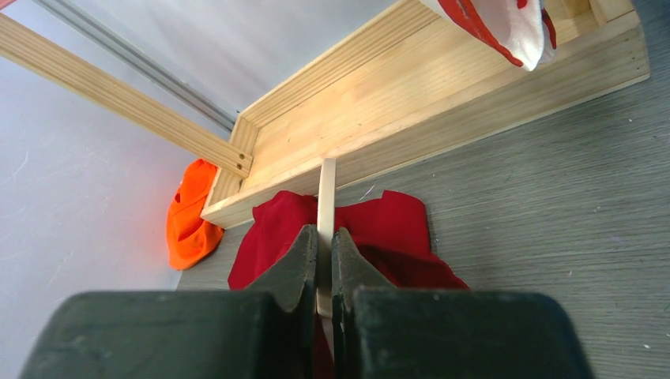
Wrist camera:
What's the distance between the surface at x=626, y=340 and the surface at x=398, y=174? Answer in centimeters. around 23.1 centimeters
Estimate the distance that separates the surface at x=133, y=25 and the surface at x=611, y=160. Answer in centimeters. around 81.8 centimeters
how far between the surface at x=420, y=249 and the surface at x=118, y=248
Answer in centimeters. around 60.8 centimeters
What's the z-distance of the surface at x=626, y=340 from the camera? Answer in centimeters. around 18.9 centimeters
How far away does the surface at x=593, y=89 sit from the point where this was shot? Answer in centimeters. around 26.1 centimeters
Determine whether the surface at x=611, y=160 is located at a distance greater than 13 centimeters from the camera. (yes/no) yes
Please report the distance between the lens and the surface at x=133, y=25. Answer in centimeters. around 69.2 centimeters
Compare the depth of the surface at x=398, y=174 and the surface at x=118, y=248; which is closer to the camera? the surface at x=398, y=174
